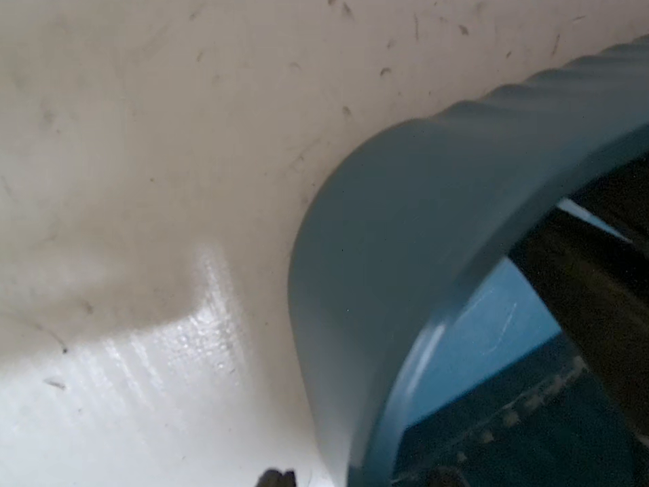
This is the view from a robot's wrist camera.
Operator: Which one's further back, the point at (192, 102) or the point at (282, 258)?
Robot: point at (282, 258)
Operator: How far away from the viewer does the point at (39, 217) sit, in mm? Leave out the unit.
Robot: 95
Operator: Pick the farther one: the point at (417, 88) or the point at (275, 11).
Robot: point at (417, 88)
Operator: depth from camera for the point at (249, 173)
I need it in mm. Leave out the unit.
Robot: 109
